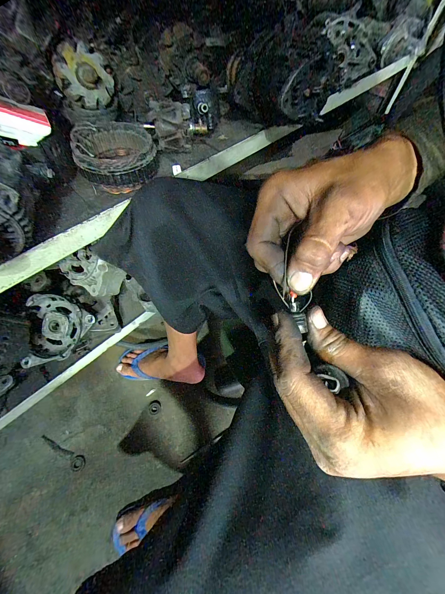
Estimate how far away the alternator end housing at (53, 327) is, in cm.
52.8
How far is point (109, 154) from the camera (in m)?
0.39
